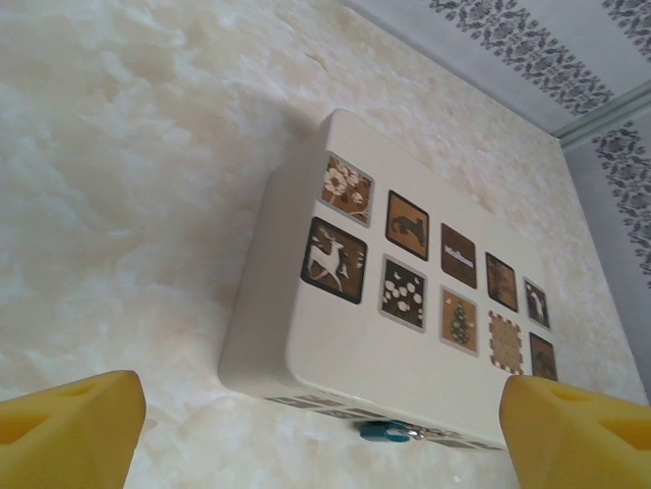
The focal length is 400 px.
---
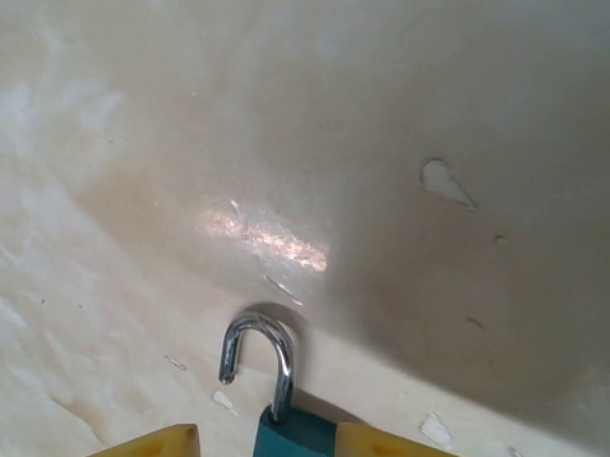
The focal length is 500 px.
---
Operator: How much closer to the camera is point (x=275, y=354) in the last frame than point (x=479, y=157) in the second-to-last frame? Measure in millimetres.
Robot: 430 millimeters.
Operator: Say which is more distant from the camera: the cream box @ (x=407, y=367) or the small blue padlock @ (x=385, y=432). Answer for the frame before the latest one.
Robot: The small blue padlock.
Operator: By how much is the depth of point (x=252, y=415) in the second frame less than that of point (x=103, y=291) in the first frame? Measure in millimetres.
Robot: 92 millimeters.
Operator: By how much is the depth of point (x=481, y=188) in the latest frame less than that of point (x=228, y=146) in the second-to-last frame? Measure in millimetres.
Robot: 213 millimeters.
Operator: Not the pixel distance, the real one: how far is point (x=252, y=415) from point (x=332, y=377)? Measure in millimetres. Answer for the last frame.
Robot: 28 millimeters.
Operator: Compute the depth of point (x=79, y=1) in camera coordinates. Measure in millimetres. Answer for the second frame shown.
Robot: 112 millimeters.
